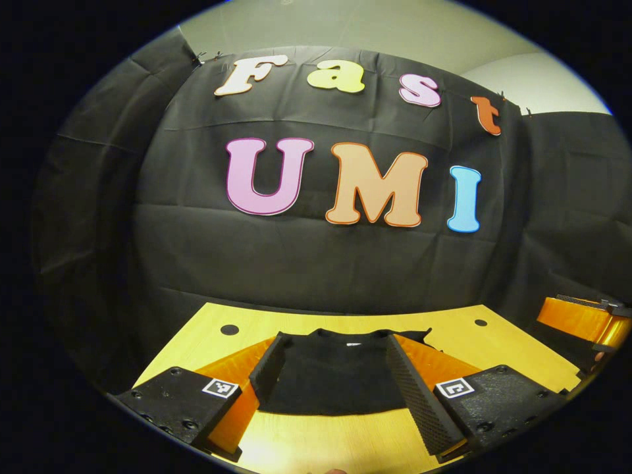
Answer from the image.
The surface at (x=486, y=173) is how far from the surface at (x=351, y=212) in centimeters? The direct distance between the surface at (x=351, y=212) and the surface at (x=486, y=173) works out to 56.4 centimeters.
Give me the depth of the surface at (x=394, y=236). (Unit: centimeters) In this image, the depth of the surface at (x=394, y=236) is roughly 65.3 centimeters.
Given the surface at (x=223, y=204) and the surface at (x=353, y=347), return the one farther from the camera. Ranking the surface at (x=223, y=204) and the surface at (x=353, y=347) by depth, the farther comes out as the surface at (x=223, y=204).
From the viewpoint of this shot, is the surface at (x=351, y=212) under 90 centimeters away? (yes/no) yes
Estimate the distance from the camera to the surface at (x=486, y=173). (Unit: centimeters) The distance between the lens and the surface at (x=486, y=173) is 55.6 centimeters.
